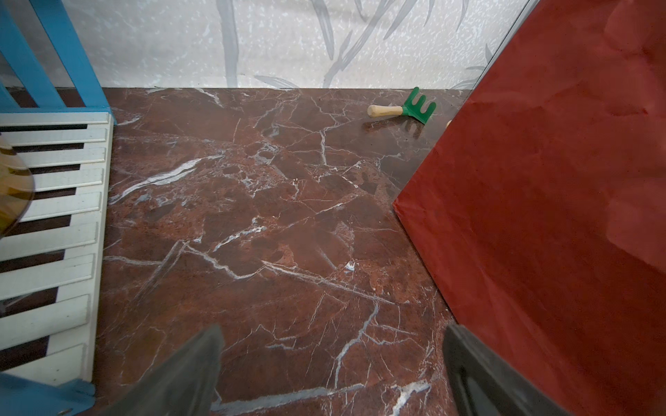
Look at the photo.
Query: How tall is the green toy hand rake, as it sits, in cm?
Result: 2.4
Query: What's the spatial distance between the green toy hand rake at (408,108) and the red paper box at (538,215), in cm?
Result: 40.2
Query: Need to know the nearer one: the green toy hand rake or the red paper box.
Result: red paper box
